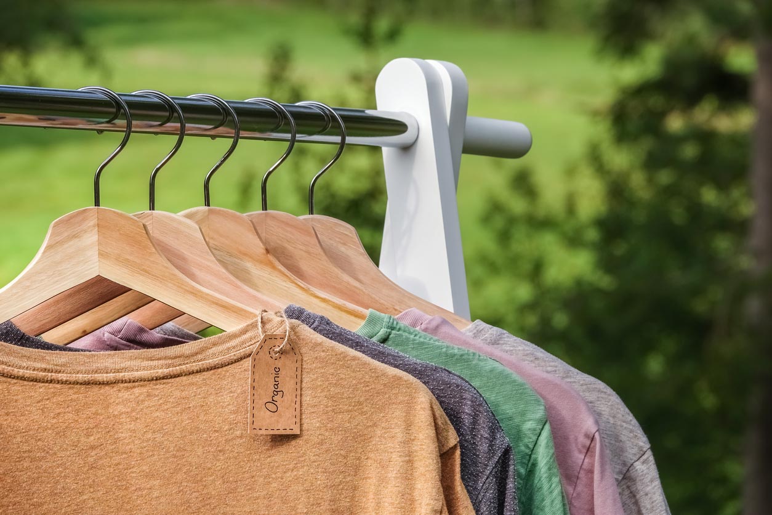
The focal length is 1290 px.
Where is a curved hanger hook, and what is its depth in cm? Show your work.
Position in the image: (126, 133)
Opposite edges: (98, 206), (112, 90)
Size in the image = √((112 − 98)² + (206 − 90)²) = 117 px
Actual size ≈ 8.3 cm
Depth = focal length × actual size ÷ size in the image = 1290 × 8.3 ÷ 117 = 91.5 cm
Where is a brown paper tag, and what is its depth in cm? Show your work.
Position in the image: (275, 387)
Opposite edges: (275, 334), (275, 434)
Size in the image = 434 − 334 = 100 px
Actual size ≈ 6.4 cm
Depth = focal length × actual size ÷ size in the image = 1290 × 6.4 ÷ 100 = 82.6 cm
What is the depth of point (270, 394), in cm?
83.0
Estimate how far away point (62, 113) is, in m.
0.89
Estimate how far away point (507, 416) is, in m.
0.89
